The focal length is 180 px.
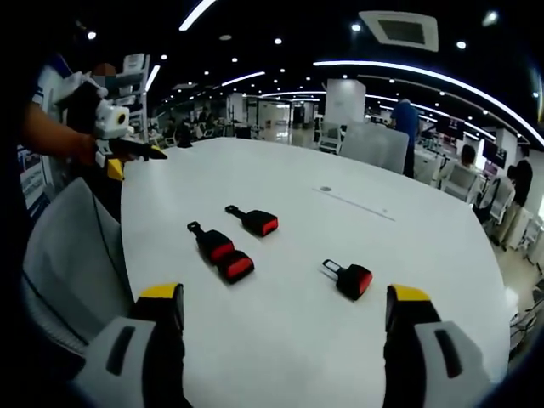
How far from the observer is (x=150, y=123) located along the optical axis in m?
4.580

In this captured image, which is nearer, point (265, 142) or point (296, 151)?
point (296, 151)

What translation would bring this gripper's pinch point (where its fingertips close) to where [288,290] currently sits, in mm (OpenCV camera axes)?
(12, 62, 131)

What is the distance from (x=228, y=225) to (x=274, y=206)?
0.144 meters

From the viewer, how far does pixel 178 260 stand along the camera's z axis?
290 mm

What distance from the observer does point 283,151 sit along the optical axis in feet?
3.712

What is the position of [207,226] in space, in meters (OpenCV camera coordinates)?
(-0.160, 0.040, 0.390)

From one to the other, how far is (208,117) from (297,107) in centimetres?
311.0

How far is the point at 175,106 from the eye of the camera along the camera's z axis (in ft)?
16.127

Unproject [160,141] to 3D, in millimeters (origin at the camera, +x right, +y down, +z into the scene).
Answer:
(-3078, -1773, 3738)

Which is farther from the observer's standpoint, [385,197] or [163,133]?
[163,133]

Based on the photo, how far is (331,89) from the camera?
14.058ft

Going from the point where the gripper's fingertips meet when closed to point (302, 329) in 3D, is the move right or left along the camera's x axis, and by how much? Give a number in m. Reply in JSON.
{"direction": "right", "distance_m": 0.028}

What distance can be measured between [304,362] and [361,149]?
3.917 feet

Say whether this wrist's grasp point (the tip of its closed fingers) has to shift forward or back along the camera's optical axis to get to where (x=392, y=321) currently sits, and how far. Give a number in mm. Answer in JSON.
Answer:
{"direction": "back", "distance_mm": 56}

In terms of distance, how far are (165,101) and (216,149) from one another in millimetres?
5945

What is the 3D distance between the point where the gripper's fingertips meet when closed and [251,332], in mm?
124

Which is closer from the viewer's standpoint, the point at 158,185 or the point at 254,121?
the point at 158,185

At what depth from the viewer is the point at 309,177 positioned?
708 millimetres

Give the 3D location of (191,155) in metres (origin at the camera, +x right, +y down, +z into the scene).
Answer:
(-0.558, -0.345, 1.036)

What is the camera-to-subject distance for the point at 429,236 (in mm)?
370

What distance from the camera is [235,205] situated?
18.99 inches

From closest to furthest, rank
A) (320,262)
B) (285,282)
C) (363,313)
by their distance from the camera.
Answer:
(363,313) → (285,282) → (320,262)

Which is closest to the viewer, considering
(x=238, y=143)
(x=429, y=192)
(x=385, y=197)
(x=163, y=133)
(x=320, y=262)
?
(x=320, y=262)

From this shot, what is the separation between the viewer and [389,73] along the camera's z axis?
296.7 cm

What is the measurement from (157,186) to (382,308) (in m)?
0.780

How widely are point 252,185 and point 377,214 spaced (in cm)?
41.3
